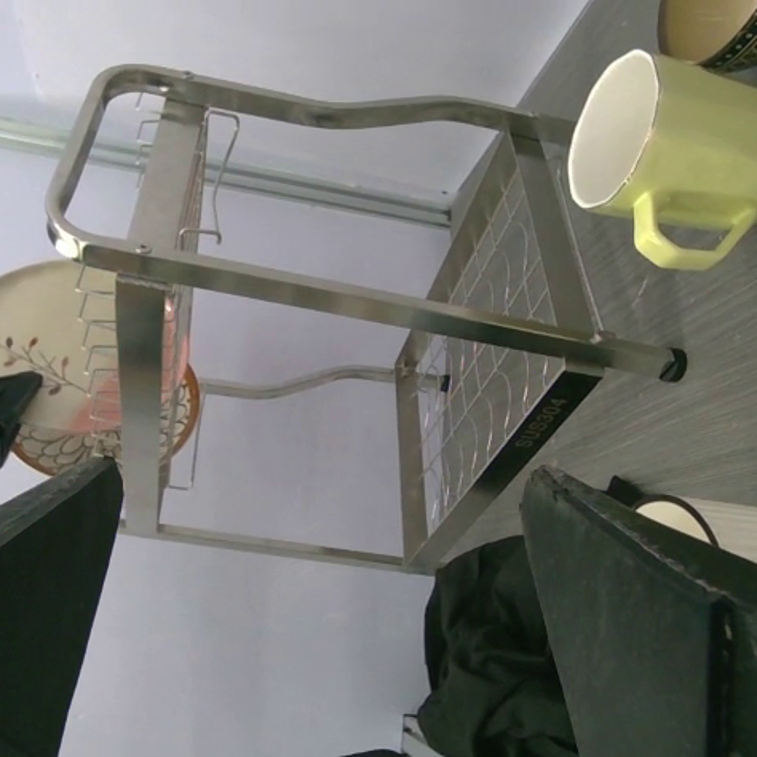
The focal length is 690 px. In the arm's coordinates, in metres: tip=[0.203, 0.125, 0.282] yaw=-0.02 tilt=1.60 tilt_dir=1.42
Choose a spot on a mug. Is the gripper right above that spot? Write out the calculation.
Mug: at (700, 155)
Going straight down, the gripper lands: right of the image
Offset right in the image ≈ 0.013 m, after correcting for the viewing angle (in raw pixels, the point is left of the landing spot)
Offset up in the image ≈ 0.229 m
Image right, in the arm's axes = (cos(yaw), sin(yaw)) = (cos(-0.02), sin(-0.02)) = (1.000, -0.020)
Image up, in the arm's axes = (-sin(yaw), cos(yaw)) = (0.020, 1.000)
Move = offset right × image right + offset up × image up = 0.013 × (1.000, -0.020) + 0.229 × (0.020, 1.000) = (0.018, 0.229) m
Target = tip + move = (0.203, 0.125) + (0.018, 0.229) = (0.221, 0.354) m
Distance to move = √(0.018² + 0.229²) = 0.230 m
Lined up (within 0.02 m)? 0.230 ≥ 0.02, so no
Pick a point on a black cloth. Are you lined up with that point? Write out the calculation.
Black cloth: at (492, 711)
Going straight down, the gripper lands: right of the image
Offset right in the image ≈ -0.316 m
Offset up in the image ≈ 0.094 m
Image right, in the arm's axes = (cos(yaw), sin(yaw)) = (cos(-0.02), sin(-0.02)) = (1.000, -0.020)
Image up, in the arm's axes = (-sin(yaw), cos(yaw)) = (0.020, 1.000)
Move = offset right × image right + offset up × image up = -0.316 × (1.000, -0.020) + 0.094 × (0.020, 1.000) = (-0.314, 0.100) m
Target = tip + move = (0.203, 0.125) + (-0.314, 0.100) = (-0.111, 0.225) m
Distance to move = √((-0.314)² + 0.100²) = 0.330 m
Lined up (within 0.02 m)? 0.330 ≥ 0.02, so no
